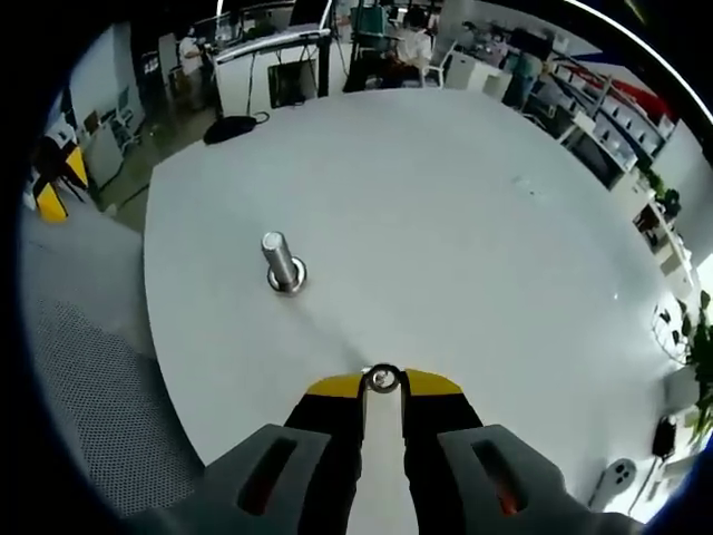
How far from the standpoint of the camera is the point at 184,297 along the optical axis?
18.6 centimetres

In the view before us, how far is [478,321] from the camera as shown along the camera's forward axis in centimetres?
21.2

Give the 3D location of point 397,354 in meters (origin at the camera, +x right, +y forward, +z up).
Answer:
(0.020, 0.189, -0.073)

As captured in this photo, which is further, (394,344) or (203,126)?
(203,126)

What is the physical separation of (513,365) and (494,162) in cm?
36.5

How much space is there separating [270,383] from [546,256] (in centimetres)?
36.5

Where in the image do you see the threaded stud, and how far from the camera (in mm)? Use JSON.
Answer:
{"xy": [279, 259], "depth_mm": 162}

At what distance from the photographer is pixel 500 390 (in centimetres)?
17.8

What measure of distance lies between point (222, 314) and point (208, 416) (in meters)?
0.10

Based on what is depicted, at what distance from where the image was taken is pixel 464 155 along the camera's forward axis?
0.37 meters

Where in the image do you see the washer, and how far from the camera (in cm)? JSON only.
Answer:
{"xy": [382, 379], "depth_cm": 11.6}

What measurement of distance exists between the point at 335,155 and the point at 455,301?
26.1cm

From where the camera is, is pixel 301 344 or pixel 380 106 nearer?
pixel 301 344

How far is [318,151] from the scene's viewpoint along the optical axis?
322mm

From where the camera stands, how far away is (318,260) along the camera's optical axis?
0.742ft

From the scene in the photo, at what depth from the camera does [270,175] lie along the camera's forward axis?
0.28m

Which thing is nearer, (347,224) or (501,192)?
(347,224)

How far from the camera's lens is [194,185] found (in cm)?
26.9

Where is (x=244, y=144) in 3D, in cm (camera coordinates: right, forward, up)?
(-22.6, 32.8, 21.8)
